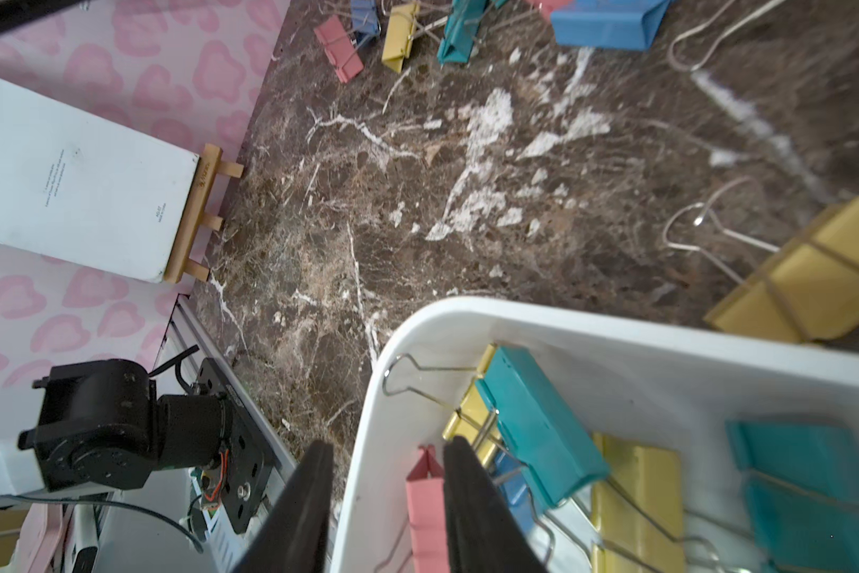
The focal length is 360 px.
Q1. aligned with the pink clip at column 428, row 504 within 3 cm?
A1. no

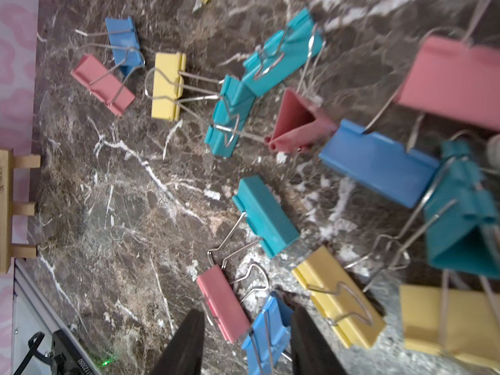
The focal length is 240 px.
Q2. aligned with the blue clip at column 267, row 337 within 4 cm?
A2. no

